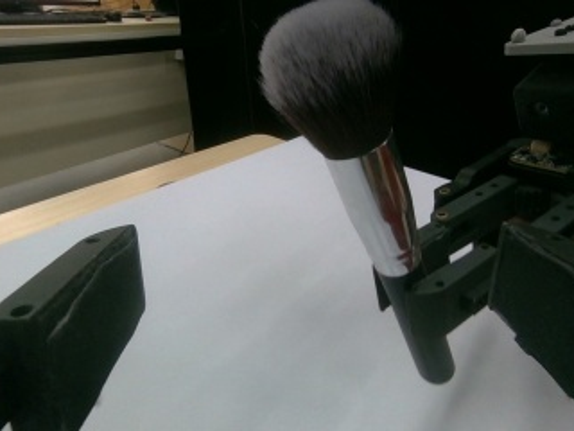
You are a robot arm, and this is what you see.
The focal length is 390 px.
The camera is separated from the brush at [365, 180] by 0.112 m.
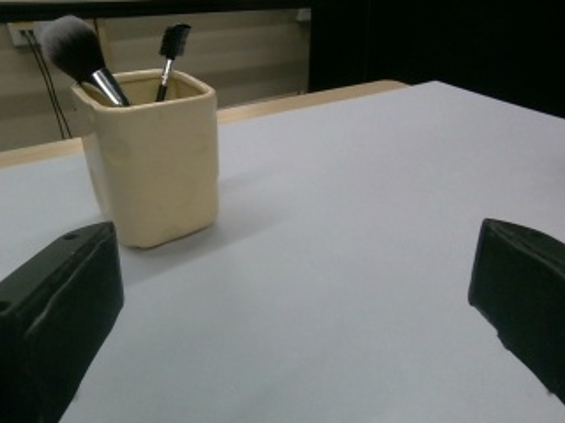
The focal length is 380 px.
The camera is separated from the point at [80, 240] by 0.078 m.
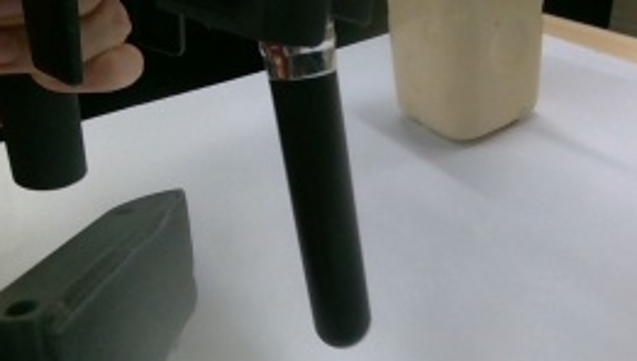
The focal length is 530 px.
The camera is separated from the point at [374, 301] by 0.242 m.
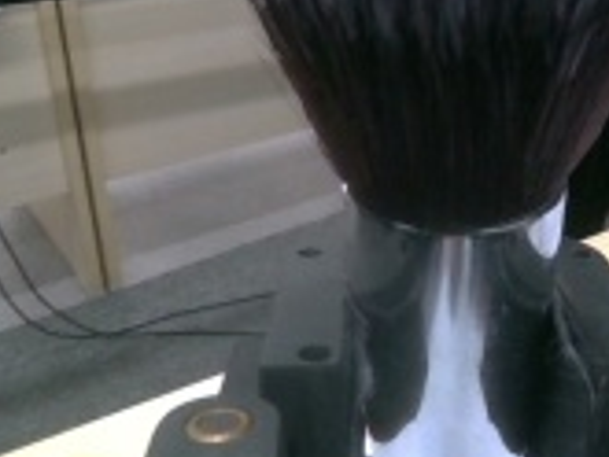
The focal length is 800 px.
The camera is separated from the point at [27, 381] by 1.444 m.
